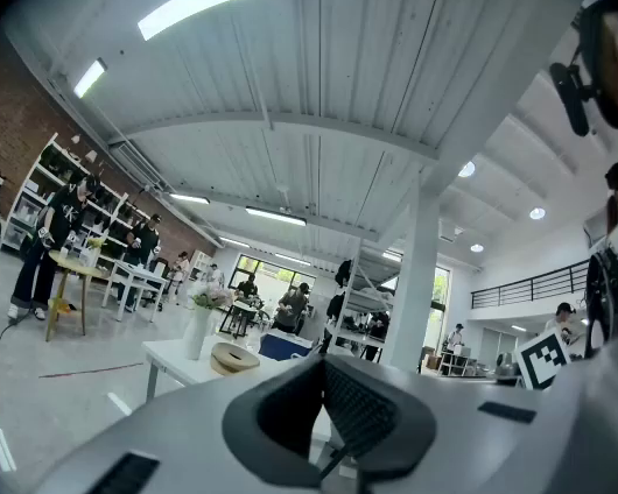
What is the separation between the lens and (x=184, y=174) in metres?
3.367

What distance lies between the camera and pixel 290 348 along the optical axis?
211.2cm

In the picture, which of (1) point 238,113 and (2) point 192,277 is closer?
(1) point 238,113

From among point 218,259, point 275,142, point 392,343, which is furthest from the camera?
point 218,259

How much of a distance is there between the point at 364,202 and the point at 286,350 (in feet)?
8.045

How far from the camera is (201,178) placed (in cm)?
339.3

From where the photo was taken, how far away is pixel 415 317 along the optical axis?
1.201 m

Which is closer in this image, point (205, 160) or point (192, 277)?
point (205, 160)

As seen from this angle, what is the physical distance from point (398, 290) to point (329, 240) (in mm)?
2903

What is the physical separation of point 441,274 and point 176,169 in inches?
308.75

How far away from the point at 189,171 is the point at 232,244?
2598mm

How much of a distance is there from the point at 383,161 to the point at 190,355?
235.2cm

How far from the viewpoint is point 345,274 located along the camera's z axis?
1903mm

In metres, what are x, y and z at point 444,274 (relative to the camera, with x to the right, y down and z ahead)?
(4.503, 0.819, 4.857)

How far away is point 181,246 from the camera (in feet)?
15.288

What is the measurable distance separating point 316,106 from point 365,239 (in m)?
2.306

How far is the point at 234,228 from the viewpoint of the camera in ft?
16.830

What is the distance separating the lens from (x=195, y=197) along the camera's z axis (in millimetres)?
3413

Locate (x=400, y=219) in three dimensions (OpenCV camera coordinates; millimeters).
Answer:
(1239, -395, 2224)

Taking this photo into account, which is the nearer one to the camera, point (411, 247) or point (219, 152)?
point (411, 247)

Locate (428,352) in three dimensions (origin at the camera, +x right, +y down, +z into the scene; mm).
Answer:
(3973, 3438, 4463)

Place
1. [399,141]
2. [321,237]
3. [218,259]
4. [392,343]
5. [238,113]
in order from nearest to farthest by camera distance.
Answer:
1. [392,343]
2. [399,141]
3. [238,113]
4. [321,237]
5. [218,259]

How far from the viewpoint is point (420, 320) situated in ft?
3.895
